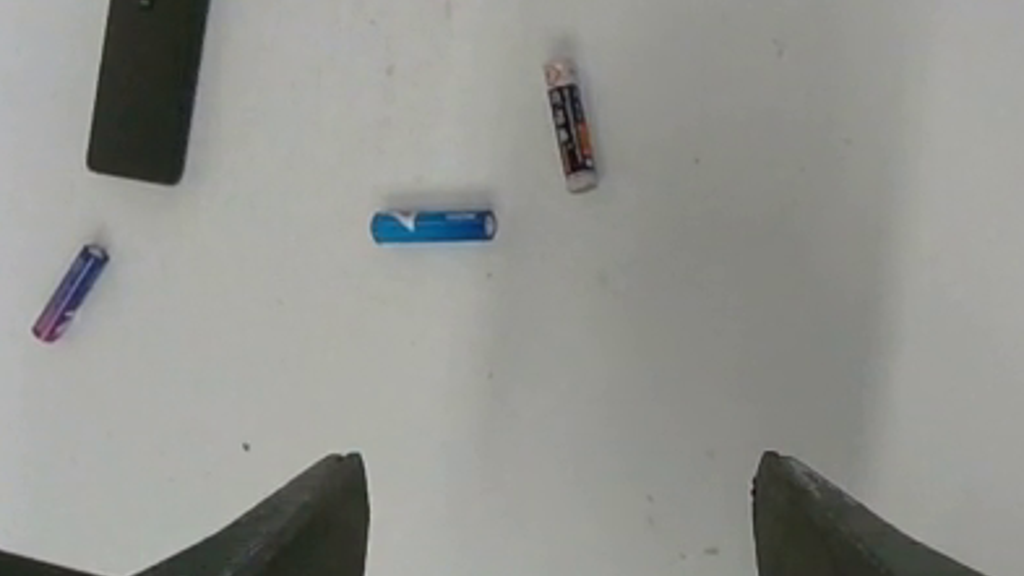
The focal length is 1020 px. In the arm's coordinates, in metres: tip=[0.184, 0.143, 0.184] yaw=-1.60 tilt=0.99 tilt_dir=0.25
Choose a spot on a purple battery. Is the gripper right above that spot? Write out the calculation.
Purple battery: pixel (76, 285)
Going straight down, the gripper lands at: (785, 445)
Offset right in the picture ≈ -0.271 m
Offset up in the picture ≈ 0.060 m
Picture right, in the arm's axes = (cos(yaw), sin(yaw)) = (cos(-1.60), sin(-1.60)) = (-0.029, -1.000)
Picture up, in the arm's axes = (-sin(yaw), cos(yaw)) = (1.000, -0.029)
Move = offset right × picture right + offset up × picture up = -0.271 × (-0.029, -1.000) + 0.060 × (1.000, -0.029) = (0.068, 0.269) m
Target = tip + move = (0.184, 0.143) + (0.068, 0.269) = (0.252, 0.412) m
Length of the move = √(0.068² + 0.269²) = 0.277 m
Lined up (within 0.02 m)? 0.277 ≥ 0.02, so no
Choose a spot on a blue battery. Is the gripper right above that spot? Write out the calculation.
Blue battery: pixel (394, 225)
Going straight down, the gripper lands at: (785, 445)
Offset right in the picture ≈ -0.126 m
Offset up in the picture ≈ 0.073 m
Picture right, in the arm's axes = (cos(yaw), sin(yaw)) = (cos(-1.60), sin(-1.60)) = (-0.029, -1.000)
Picture up, in the arm's axes = (-sin(yaw), cos(yaw)) = (1.000, -0.029)
Move = offset right × picture right + offset up × picture up = -0.126 × (-0.029, -1.000) + 0.073 × (1.000, -0.029) = (0.077, 0.124) m
Target = tip + move = (0.184, 0.143) + (0.077, 0.124) = (0.261, 0.267) m
Length of the move = √(0.077² + 0.124²) = 0.146 m
Lined up (within 0.02 m)? 0.146 ≥ 0.02, so no
